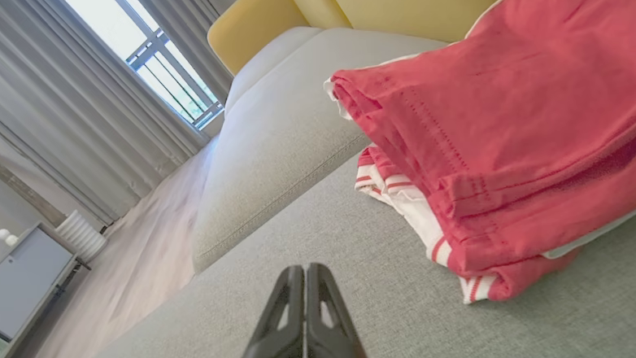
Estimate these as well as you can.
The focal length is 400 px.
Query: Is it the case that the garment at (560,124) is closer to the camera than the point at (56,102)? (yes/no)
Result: yes
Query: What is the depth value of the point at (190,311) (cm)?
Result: 36.1
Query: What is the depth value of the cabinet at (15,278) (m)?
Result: 2.276
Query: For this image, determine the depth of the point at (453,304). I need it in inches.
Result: 7.6
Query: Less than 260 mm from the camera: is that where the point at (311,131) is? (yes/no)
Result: no
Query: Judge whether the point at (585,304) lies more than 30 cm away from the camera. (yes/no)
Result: no
